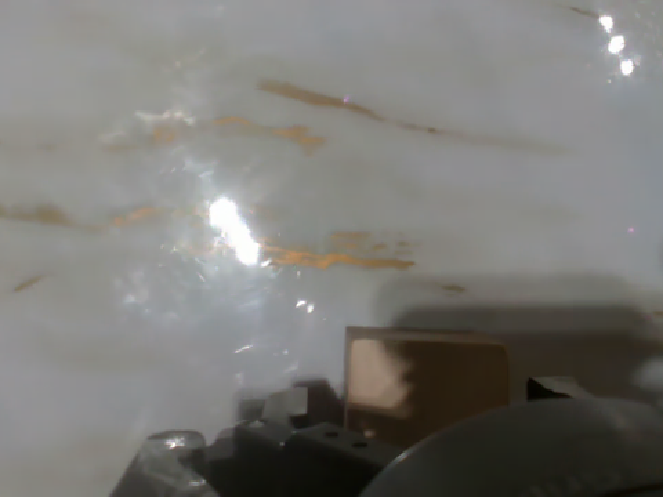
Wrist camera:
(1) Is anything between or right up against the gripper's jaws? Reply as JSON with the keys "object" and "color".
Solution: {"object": "block", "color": "tan"}
(2) Looking at this photo, what's the depth of the small block @ [427, 384]?
Solution: It's 18.2 cm away.
(3) How much distance lies between the small block @ [427, 384] and the spot at pixel [246, 167], point to point?
Solution: It's about 11.1 cm.
(4) closer one? the spot at pixel [439, 367] / the spot at pixel [246, 167]
Solution: The spot at pixel [439, 367] is in front.
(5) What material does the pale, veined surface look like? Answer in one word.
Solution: Marble
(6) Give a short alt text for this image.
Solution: Tan block by a dark gripper on a shiny veined surface
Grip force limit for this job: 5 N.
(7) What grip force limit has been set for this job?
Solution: 5 N
